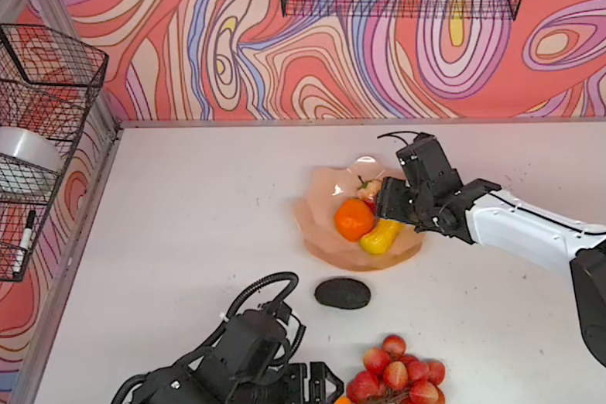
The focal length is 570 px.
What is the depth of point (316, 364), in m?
0.72
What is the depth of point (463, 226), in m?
0.72
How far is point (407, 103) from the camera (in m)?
1.25
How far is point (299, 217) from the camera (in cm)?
100.0
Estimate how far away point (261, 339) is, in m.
0.62
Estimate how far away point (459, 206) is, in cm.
71.6
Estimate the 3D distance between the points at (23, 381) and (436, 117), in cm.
92.9
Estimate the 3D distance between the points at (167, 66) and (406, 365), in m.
0.76
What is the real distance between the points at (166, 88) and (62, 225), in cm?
34.5
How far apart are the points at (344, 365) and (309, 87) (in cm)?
59.1
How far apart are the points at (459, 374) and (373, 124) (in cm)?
59.3
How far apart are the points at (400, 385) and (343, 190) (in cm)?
39.9
